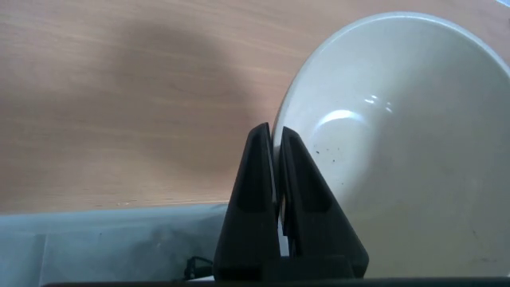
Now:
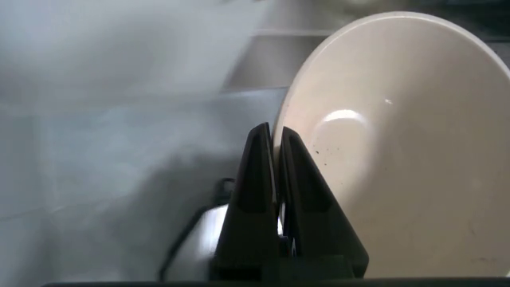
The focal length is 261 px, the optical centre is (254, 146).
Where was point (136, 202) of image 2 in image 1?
out of view
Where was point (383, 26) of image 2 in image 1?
moved
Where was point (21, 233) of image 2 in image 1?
out of view
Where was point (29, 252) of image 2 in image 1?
out of view
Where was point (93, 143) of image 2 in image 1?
[86, 254]
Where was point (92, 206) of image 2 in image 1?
out of view
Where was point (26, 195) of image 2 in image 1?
out of view
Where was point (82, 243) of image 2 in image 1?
out of view
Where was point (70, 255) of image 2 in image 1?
out of view
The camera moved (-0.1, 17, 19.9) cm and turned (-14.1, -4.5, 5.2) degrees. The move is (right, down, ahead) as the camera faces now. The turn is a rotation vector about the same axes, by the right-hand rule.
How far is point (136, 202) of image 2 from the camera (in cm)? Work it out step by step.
In image 1: out of view, so can't triangulate
Depth ≈ 69.3 cm
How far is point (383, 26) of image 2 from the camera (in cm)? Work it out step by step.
In image 1: it moved, so can't triangulate
Depth ≈ 12.6 cm
